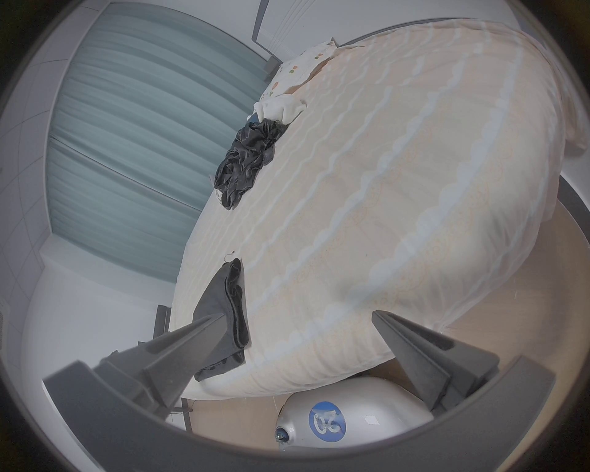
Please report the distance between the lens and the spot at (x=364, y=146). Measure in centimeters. Approx. 17.5 cm.
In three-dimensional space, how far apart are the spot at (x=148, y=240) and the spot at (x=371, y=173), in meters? Approx. 2.622 m.
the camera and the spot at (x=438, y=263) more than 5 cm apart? Yes.
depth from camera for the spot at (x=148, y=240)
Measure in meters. Approx. 1.713 m.
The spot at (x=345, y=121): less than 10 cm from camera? No.
